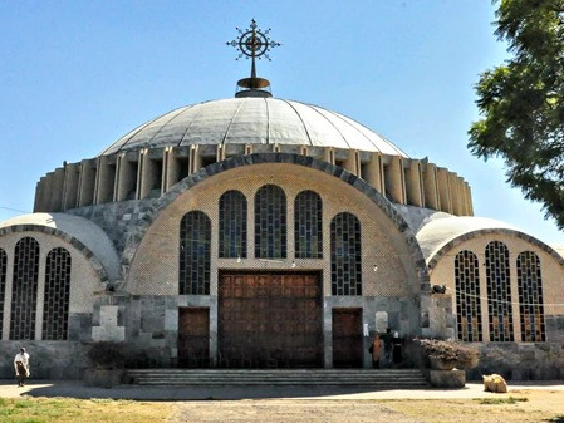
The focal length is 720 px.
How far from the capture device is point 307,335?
23528mm

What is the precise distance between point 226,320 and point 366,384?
5155mm

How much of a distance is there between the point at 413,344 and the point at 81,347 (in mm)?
10557

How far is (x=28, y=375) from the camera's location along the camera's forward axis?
21.5 m

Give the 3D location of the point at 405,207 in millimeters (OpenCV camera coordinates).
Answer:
(4621, -142, 27373)

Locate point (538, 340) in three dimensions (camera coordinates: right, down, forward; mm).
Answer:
(8515, 4304, 24418)

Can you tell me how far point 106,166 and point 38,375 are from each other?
875 cm

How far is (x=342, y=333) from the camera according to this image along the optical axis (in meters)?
23.8

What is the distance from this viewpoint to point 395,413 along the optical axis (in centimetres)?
1439

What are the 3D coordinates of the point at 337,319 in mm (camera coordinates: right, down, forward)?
(1812, 3549, 23823)

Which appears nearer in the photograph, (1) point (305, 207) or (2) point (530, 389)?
(2) point (530, 389)

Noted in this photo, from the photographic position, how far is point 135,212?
2602 cm

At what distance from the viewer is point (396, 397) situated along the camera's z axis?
1785 centimetres

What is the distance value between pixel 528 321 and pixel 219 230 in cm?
1079

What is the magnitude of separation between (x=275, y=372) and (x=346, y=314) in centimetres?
406

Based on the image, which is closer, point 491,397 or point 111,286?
point 491,397

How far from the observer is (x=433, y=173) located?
29.2m

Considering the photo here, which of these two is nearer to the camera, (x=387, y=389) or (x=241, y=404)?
(x=241, y=404)

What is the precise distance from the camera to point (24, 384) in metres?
20.7

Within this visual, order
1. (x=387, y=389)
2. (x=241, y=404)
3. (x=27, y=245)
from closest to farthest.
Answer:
(x=241, y=404)
(x=387, y=389)
(x=27, y=245)

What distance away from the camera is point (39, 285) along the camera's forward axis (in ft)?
76.1

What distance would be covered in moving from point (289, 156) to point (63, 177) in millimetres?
11365

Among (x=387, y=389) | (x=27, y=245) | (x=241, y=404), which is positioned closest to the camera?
(x=241, y=404)
